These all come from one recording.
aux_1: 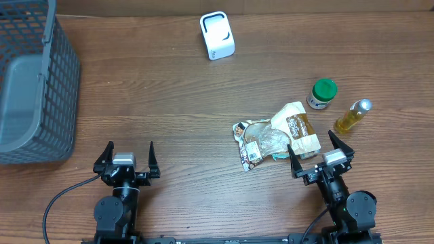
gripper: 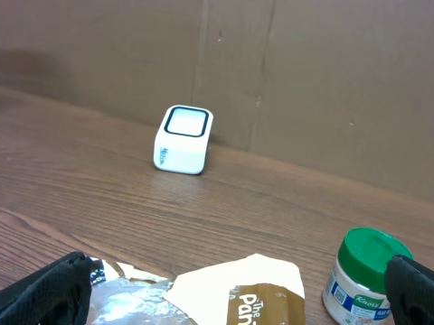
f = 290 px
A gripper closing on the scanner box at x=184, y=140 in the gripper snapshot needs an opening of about 90 mm.
